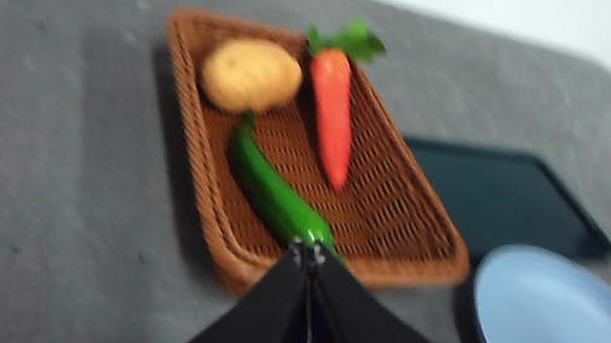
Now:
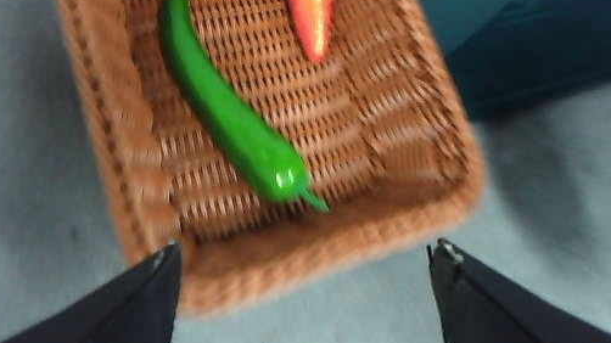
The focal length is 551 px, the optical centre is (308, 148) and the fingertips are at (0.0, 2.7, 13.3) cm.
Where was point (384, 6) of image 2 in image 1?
[388, 153]
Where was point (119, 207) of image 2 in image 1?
[206, 203]
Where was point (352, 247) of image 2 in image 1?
[370, 269]
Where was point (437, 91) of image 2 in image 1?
[428, 199]
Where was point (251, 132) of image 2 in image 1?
[293, 200]
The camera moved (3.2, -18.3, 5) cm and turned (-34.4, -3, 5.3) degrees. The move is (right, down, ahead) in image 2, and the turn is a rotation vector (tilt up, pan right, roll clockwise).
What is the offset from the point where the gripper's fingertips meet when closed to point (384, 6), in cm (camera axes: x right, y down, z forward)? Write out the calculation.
Match in image 1: (388, 153)
Lens distortion: small
With the camera's turn undone = (388, 153) rotated by (34.4, 3, -5.3) degrees = (421, -235)
Disparity in y = -235 - 6 = -241 px
Pixels from centre = -235 - 148 = -383 px
Depth = (focal length × move down - pixels from centre × move ahead) / disparity = (551 × (-18.3) - (-383) × 5) / (-241) = (-10083.3 - (-1915)) / (-241) = -8168.3 / (-241) = 33.9 cm
Right of the camera = (x - centre x) × depth / focal length = (384 - 308) × 33.9 / 551 = 4.7 cm
Down from the camera = (y - centre y) × depth / focal length = (6 - 148) × 33.9 / 551 = -8.7 cm
From the fingertips = (right, down, depth) - fingertips = (4.7, -8.7, 33.9) - (0.0, 2.7, 13.3) = (4.7, -11.4, 20.6) cm
Would closing now pinch that exact spot? no
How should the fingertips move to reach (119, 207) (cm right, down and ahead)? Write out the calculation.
Match in image 1: (206, 203)
Lens distortion: small
With the camera's turn undone = (206, 203) rotated by (34.4, 3, -5.3) degrees = (215, -142)
Disparity in y = -142 - 207 = -349 px
Pixels from centre = -142 - 148 = -290 px
Depth = (focal length × move down - pixels from centre × move ahead) / disparity = (551 × (-18.3) - (-290) × 5) / (-349) = (-10083.3 - (-1450)) / (-349) = -8633.3 / (-349) = 24.7 cm
Right of the camera = (x - centre x) × depth / focal length = (119 - 308) × 24.7 / 551 = -8.5 cm
Down from the camera = (y - centre y) × depth / focal length = (207 - 148) × 24.7 / 551 = 2.6 cm
From the fingertips = (right, down, depth) - fingertips = (-8.5, 2.6, 24.7) - (0.0, 2.7, 13.3) = (-8.5, -0.1, 11.4) cm
Would closing now pinch that exact spot? no
